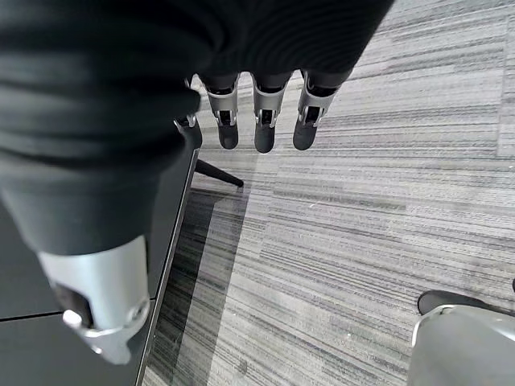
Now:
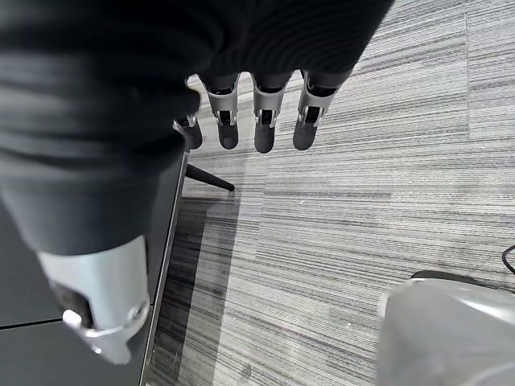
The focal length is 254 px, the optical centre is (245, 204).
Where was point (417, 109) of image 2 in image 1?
[443, 118]
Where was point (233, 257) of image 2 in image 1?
[237, 254]
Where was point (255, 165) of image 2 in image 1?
[266, 162]
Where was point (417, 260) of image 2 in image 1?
[426, 279]
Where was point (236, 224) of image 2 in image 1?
[243, 221]
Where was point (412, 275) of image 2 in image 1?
[421, 294]
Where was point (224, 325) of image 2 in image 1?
[224, 319]
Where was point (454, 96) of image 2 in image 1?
[485, 108]
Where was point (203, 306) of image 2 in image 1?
[205, 299]
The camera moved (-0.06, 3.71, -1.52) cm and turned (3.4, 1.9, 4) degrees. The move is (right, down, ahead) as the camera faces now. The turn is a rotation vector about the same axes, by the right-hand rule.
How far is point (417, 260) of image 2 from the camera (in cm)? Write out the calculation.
Same point in image 1: (426, 279)
Lens distortion: small
With the camera's turn undone = (426, 279) rotated by (-3.4, -1.9, -4) degrees = (422, 281)
Shift in y = 281 - 260 = 21 px
Pixels from centre = 281 - 204 = 77 px
Depth = (focal length × move down - pixels from centre × move ahead) / shift = (254 × 3.71 - 77 × (-1.52)) / 21 = (942.34 - (-117.04)) / 21 = 1059.38 / 21 = 50.4 cm
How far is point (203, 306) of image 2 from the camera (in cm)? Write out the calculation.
Same point in image 1: (205, 299)
Lens distortion: small
With the camera's turn undone = (205, 299) rotated by (-3.4, -1.9, -4) degrees = (203, 320)
Shift in y = 320 - 306 = 14 px
Pixels from centre = 320 - 204 = 116 px
Depth = (focal length × move down - pixels from centre × move ahead) / shift = (254 × 3.71 - 116 × (-1.52)) / 14 = (942.34 - (-176.32)) / 14 = 1118.66 / 14 = 79.9 cm
